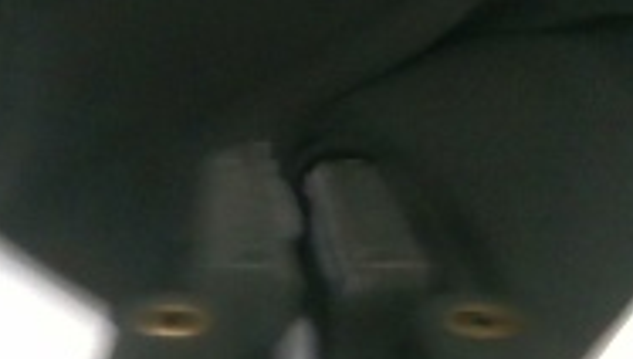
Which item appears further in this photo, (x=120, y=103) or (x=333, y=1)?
(x=333, y=1)

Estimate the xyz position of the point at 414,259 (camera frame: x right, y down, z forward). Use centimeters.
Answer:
(1.0, 0.8, 7.9)

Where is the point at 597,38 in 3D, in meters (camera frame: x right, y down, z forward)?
(0.068, -0.035, 0.190)

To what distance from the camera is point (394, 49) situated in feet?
0.528

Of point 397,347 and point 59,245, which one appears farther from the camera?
point 59,245

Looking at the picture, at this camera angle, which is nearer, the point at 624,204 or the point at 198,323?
the point at 198,323

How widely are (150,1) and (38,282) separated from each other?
0.064 metres

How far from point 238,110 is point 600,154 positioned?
8.6 cm

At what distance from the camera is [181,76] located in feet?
0.456

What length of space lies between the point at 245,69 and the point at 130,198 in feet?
0.122

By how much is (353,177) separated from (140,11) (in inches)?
2.77

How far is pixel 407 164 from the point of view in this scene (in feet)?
0.472

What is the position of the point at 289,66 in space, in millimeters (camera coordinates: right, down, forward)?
(-6, -23, 149)

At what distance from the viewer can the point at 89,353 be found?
109 mm

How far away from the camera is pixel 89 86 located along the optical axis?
0.427 feet

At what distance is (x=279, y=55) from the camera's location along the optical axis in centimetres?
15.0

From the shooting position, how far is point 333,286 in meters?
0.078

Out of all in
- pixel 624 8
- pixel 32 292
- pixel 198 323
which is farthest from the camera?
pixel 624 8

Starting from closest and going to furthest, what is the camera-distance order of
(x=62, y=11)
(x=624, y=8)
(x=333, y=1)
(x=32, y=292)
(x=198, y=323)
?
(x=198, y=323), (x=32, y=292), (x=62, y=11), (x=333, y=1), (x=624, y=8)

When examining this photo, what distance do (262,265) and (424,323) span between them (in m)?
0.017

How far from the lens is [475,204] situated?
0.150 m

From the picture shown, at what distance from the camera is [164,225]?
124 millimetres
